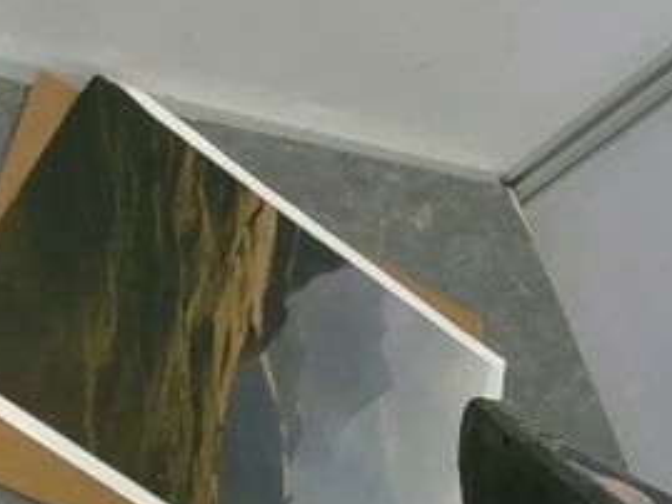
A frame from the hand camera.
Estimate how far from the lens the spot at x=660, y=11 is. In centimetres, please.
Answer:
Approximately 93.1 cm.
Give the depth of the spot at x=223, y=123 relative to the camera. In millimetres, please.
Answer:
Depth: 832 mm.
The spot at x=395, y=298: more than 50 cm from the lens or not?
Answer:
Yes.
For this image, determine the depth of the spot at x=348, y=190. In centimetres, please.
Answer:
Looks like 88.6 cm.
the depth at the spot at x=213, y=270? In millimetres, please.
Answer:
The camera is 731 mm from the spot at x=213, y=270.
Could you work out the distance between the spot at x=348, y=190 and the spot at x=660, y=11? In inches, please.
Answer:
Roughly 11.5 in in a straight line.
